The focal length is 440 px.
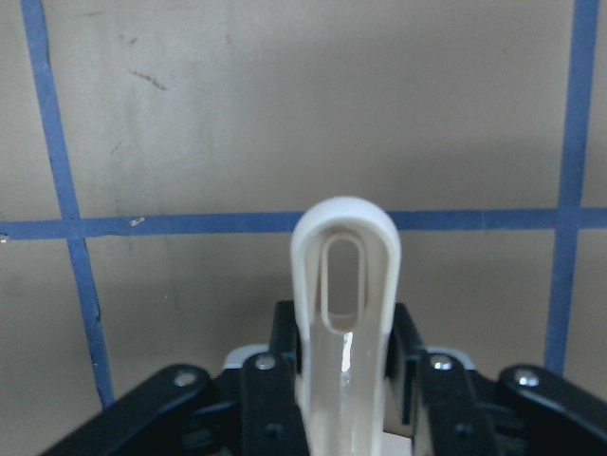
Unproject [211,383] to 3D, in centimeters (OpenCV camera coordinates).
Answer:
(-2.2, 3.6, 10.2)

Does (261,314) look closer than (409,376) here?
No

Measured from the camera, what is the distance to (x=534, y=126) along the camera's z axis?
0.190 meters

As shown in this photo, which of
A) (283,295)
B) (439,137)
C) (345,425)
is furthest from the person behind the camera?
(283,295)

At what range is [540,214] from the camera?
19.7cm

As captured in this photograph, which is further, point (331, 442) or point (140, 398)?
point (331, 442)

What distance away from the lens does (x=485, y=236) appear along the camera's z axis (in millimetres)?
202

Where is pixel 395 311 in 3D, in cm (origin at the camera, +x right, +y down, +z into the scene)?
(2.9, 2.8, 14.4)

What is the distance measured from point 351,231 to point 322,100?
0.287 ft

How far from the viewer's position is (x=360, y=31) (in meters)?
0.189

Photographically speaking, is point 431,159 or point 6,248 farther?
point 6,248

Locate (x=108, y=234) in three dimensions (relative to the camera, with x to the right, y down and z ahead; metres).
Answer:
(-0.100, 0.004, 0.221)

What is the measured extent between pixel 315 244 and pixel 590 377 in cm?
17.1

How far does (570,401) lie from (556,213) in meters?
0.124

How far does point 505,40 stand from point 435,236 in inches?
3.47

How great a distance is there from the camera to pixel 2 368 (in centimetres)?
24.6

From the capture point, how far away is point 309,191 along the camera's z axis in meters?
0.206

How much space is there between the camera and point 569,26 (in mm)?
181

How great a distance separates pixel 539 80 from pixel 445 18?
0.157ft

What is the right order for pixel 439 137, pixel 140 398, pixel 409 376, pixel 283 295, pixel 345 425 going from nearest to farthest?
pixel 140 398 < pixel 409 376 < pixel 345 425 < pixel 439 137 < pixel 283 295

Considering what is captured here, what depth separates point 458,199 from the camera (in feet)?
0.655

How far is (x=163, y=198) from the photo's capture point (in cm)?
21.4

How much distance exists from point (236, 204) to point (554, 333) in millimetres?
163
